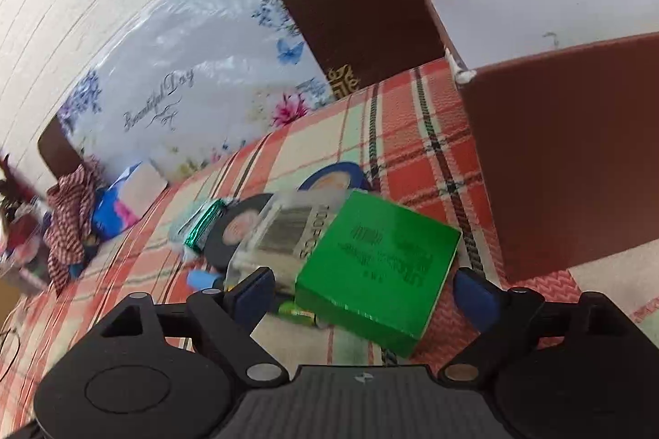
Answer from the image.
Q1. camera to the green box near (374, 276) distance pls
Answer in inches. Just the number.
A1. 5.7

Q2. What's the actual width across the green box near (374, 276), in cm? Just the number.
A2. 6.0

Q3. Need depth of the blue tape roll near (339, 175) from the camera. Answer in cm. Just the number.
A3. 24.6

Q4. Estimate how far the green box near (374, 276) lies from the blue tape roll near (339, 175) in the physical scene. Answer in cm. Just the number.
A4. 11.4

